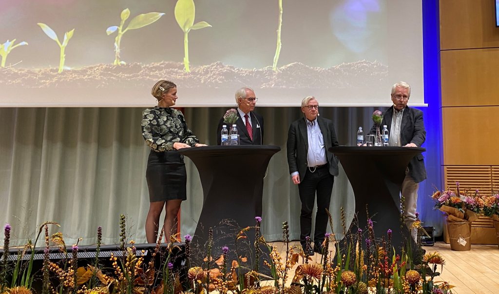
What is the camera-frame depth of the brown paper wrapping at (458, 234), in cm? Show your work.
Edges: (458, 221), (458, 251)
Actual size across the line of sight ≈ 26.4 cm
Size in pixels = 251 - 221 = 30 px
Focal length ≈ 370 px
Depth = focal length · actual size / size in pixels = 370 · 26.4 / 30 = 325.6 cm
